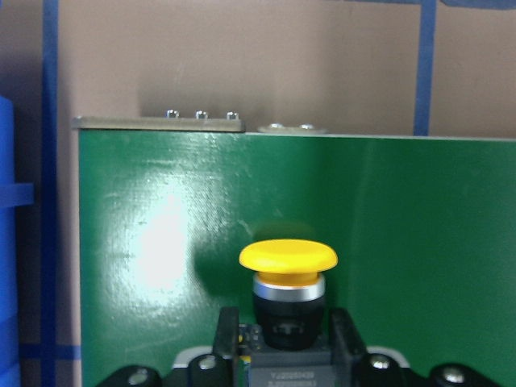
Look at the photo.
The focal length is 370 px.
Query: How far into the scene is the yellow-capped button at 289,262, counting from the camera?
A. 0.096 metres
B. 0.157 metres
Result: B
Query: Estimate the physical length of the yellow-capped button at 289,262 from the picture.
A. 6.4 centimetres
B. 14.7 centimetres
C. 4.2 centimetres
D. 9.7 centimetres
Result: C
